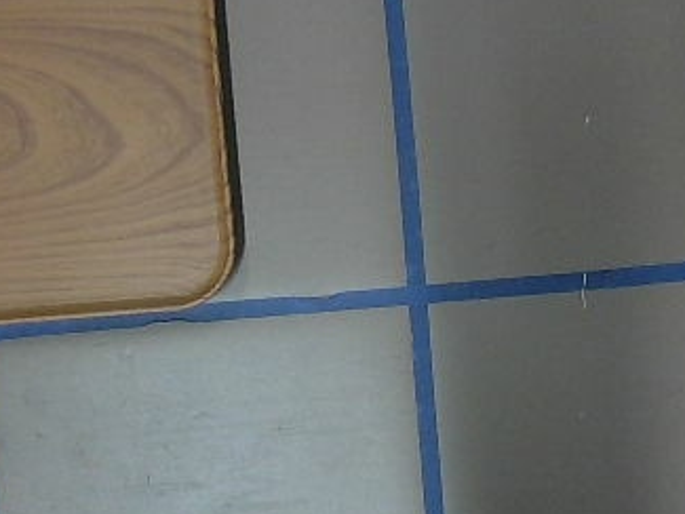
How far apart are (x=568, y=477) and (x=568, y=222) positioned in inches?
5.30

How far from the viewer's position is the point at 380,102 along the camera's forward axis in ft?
1.697

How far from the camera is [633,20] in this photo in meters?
0.508

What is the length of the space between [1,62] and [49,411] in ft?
0.626

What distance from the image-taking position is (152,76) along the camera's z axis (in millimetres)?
524

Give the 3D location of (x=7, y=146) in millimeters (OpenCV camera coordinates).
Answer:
(-181, -60, 529)

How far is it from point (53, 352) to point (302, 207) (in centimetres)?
15.6

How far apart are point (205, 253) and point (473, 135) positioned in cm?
15.5

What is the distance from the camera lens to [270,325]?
1.710ft

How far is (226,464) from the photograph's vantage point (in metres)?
0.523

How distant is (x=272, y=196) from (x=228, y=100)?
57mm

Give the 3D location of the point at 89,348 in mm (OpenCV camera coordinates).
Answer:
(-137, 50, 528)

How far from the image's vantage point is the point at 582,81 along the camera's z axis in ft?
1.673

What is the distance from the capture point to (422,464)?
0.516 metres

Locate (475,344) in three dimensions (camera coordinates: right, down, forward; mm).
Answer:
(70, 46, 514)

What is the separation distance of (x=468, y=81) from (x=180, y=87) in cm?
15.3

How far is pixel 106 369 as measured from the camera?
0.527m

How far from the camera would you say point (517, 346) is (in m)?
0.513
